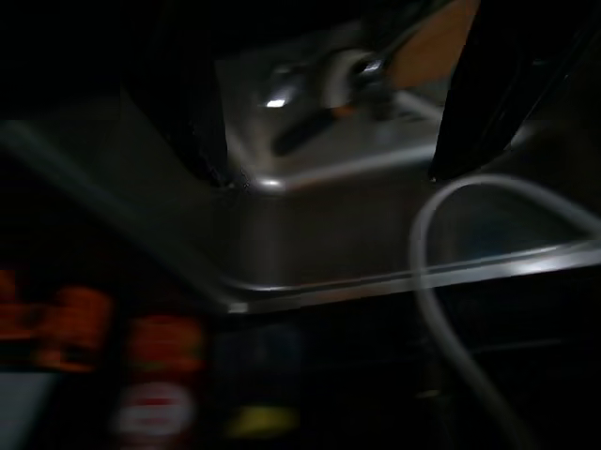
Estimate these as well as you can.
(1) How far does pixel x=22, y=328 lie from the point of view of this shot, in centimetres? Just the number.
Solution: 34.3
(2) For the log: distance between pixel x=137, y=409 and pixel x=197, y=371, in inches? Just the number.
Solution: 3.0
